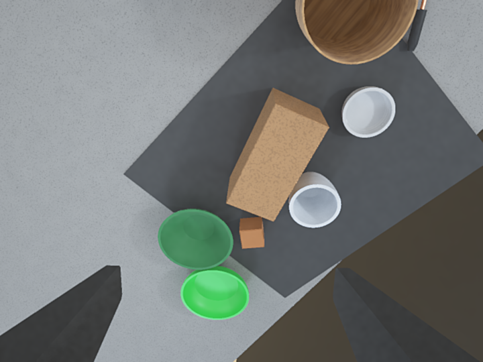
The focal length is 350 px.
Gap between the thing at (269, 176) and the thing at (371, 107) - 2.3 cm
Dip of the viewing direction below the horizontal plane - 61°
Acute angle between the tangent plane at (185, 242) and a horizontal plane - 43°
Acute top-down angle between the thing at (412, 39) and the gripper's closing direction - 89°
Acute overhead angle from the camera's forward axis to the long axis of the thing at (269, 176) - 19°
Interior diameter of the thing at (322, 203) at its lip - 5.1 cm
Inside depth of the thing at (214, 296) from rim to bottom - 2.2 cm
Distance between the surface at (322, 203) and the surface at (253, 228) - 9.3 cm
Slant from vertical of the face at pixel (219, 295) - 90°
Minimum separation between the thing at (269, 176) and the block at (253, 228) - 3.7 cm
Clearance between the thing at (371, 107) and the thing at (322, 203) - 5.9 cm
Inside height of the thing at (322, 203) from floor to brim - 4.8 cm
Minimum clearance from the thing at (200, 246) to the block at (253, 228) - 1.0 cm
